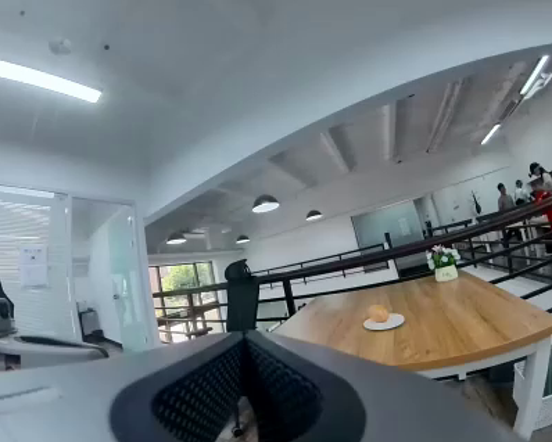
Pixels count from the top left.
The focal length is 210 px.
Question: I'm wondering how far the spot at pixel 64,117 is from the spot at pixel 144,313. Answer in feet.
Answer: Approximately 9.9 feet

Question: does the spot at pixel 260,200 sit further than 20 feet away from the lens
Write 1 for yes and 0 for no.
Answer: 0

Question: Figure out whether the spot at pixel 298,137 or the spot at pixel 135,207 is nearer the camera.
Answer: The spot at pixel 298,137

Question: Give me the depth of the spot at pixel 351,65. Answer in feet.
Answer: Approximately 5.2 feet

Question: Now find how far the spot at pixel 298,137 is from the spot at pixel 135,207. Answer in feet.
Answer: Approximately 8.3 feet

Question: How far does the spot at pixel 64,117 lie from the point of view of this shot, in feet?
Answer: Approximately 6.0 feet

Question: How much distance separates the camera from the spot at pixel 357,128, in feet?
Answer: Approximately 14.7 feet

